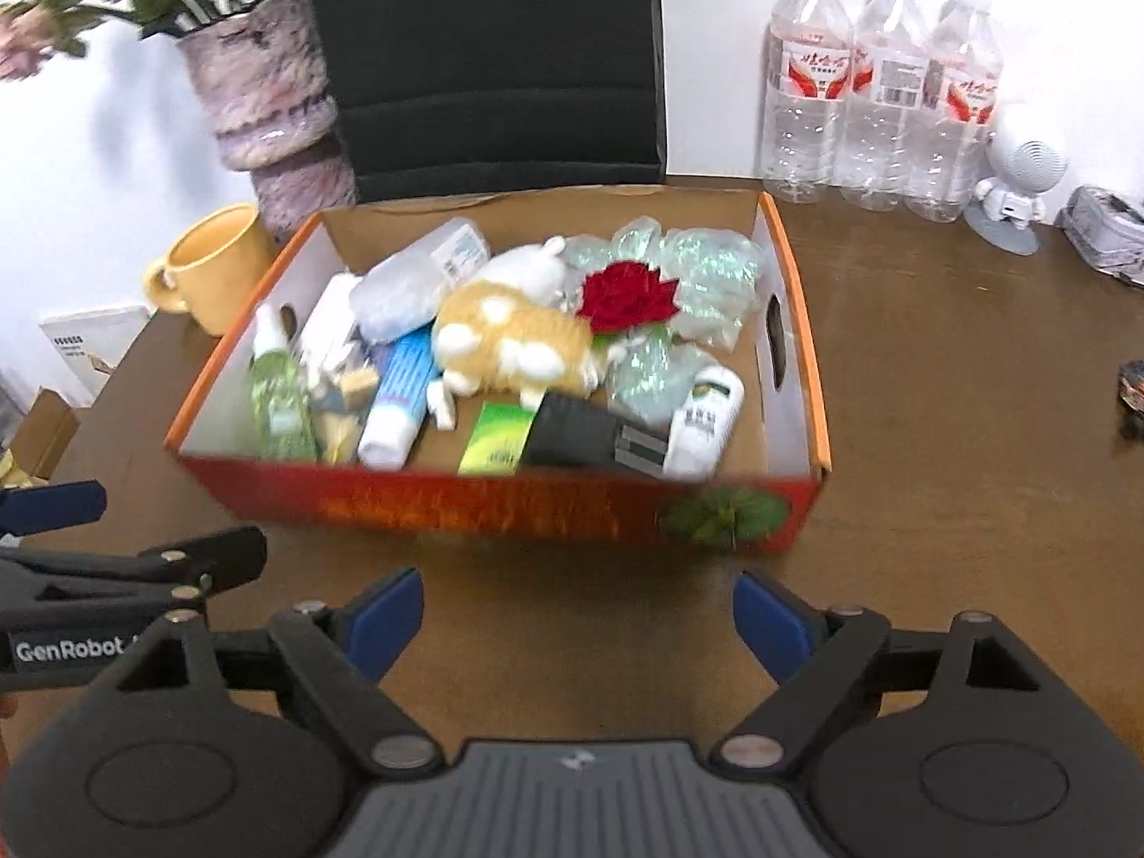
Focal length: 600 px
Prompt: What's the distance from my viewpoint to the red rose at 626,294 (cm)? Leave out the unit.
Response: 30.8

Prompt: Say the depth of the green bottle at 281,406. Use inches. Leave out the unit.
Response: 11.9

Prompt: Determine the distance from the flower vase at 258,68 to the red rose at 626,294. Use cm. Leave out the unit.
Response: 36.5

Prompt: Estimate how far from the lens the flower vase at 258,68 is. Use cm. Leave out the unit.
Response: 36.1

